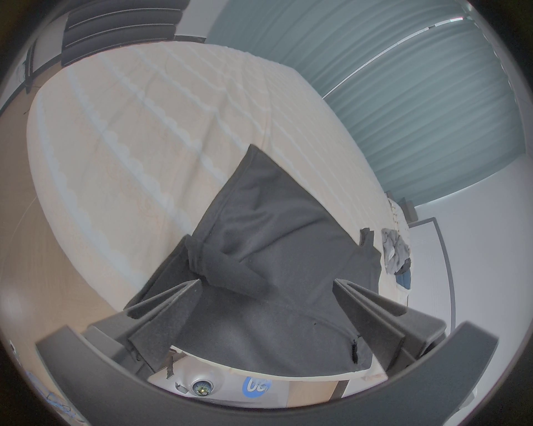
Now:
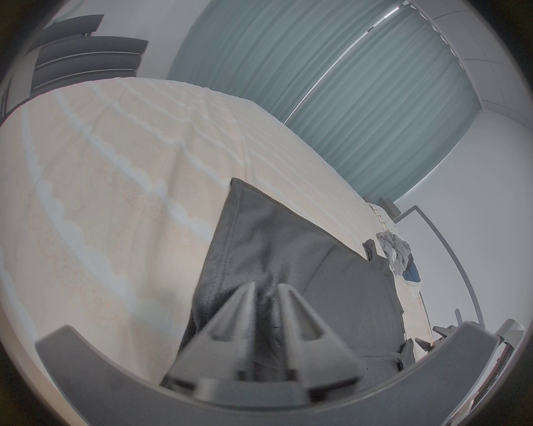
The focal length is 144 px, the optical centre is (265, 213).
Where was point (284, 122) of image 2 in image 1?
[324, 96]
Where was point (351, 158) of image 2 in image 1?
[385, 149]
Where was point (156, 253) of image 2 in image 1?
[189, 184]
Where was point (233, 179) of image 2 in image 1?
[251, 145]
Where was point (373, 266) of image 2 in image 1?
[362, 252]
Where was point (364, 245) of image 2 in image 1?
[361, 231]
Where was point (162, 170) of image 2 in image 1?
[199, 131]
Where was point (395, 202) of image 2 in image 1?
[416, 207]
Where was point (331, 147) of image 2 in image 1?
[366, 132]
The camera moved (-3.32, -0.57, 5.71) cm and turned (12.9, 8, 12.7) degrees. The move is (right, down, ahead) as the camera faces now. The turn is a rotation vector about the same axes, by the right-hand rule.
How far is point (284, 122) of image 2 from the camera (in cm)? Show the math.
In image 1: (324, 96)
Lens distortion: too large to triangulate
Depth ≈ 133.1 cm
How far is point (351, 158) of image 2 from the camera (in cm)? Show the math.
In image 1: (385, 149)
Lens distortion: too large to triangulate
Depth ≈ 138.3 cm
